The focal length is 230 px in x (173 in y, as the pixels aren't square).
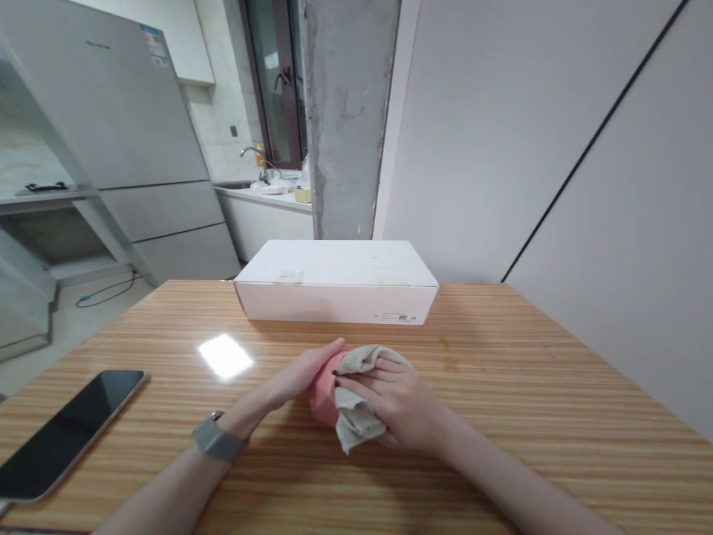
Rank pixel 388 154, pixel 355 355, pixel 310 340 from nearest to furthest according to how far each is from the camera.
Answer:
pixel 355 355, pixel 310 340, pixel 388 154

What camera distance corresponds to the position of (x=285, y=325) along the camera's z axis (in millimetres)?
444

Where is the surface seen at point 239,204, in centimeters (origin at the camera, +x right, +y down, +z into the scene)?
(-74.8, -53.4, 139.0)

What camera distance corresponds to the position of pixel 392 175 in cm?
64.9

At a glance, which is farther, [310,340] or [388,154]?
[388,154]

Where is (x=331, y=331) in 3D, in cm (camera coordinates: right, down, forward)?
(-4.8, 15.9, 43.7)

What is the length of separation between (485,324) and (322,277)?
0.339 m

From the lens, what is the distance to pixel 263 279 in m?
0.384

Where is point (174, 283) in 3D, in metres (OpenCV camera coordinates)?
(-0.488, 0.057, 0.567)

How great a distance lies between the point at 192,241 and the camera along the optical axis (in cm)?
133.8

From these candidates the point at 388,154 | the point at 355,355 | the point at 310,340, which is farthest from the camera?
the point at 388,154

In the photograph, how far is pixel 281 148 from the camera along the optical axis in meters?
1.799

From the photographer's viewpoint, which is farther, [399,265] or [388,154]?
[388,154]

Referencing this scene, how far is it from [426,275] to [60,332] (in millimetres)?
2270

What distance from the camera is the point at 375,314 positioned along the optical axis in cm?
43.9

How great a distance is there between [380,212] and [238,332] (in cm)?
58.8

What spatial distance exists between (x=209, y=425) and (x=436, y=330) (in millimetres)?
383

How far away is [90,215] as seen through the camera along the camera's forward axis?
1.332 m

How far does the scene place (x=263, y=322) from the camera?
449 mm

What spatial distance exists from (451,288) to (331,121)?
0.644 metres

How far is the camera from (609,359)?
56.3 cm

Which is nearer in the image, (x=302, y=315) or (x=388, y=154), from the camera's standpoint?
(x=302, y=315)

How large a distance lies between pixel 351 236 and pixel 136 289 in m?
1.936
